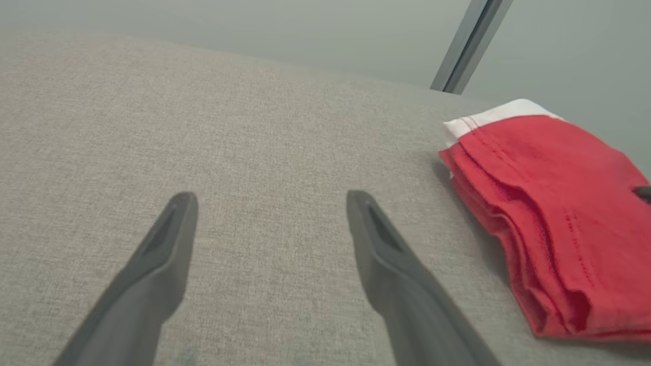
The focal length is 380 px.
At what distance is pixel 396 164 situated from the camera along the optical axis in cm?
28.6

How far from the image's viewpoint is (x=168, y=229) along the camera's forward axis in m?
0.083

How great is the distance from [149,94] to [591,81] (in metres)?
0.812

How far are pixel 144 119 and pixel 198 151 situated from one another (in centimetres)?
5.4

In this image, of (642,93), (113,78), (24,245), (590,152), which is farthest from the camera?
(642,93)

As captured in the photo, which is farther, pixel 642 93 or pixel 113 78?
pixel 642 93

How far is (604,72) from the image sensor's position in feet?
2.459

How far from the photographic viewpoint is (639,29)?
2.282 feet

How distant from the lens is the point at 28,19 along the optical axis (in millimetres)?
560

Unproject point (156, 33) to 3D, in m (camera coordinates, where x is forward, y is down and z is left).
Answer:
(0.607, -0.259, 0.292)

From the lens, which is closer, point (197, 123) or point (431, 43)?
point (197, 123)

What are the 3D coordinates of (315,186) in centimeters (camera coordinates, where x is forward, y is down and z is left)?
(24.5, 0.3, 0.7)

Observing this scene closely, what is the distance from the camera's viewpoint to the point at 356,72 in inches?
27.67

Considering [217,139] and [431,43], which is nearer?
[217,139]

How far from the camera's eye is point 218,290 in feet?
0.580

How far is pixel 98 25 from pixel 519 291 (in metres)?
0.691

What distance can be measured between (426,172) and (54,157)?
9.76 inches

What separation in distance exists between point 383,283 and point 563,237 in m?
0.162

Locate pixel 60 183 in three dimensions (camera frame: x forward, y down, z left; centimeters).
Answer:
(19.7, 0.1, 14.9)

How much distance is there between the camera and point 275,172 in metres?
0.245

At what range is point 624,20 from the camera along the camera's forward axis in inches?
26.92

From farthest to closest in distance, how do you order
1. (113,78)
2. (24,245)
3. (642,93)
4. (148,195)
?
(642,93), (113,78), (148,195), (24,245)
